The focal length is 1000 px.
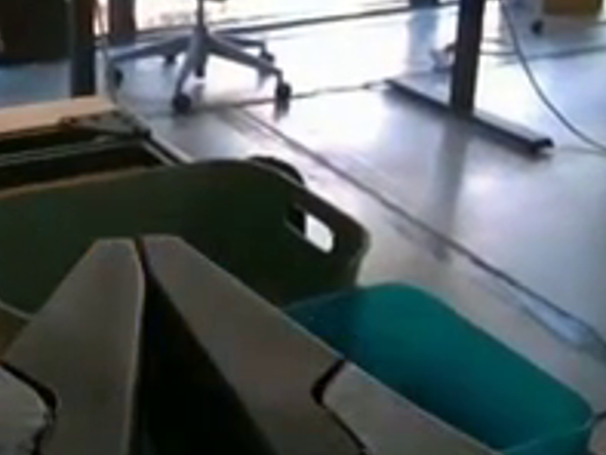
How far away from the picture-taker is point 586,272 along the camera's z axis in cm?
254.6

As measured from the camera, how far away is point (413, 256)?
2.566m

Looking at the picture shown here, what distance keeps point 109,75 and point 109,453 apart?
11.789 ft

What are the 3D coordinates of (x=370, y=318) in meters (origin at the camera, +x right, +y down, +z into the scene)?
(0.029, 0.043, 0.516)

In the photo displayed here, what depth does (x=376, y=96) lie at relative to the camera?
3656mm

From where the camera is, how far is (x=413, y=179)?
298.4 centimetres

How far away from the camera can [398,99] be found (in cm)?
363.2

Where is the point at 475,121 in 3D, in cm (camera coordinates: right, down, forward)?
(53.4, -35.2, 343.4)

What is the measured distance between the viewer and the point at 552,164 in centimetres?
316.3

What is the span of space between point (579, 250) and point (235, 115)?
1233 mm

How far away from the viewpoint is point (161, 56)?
3582 millimetres

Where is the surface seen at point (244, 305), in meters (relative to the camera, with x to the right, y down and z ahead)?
(-0.005, 0.007, 0.089)

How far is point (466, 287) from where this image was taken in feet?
8.015

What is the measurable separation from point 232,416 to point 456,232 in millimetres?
2662

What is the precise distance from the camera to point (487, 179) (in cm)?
301.4

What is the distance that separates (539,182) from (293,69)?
42.17 inches
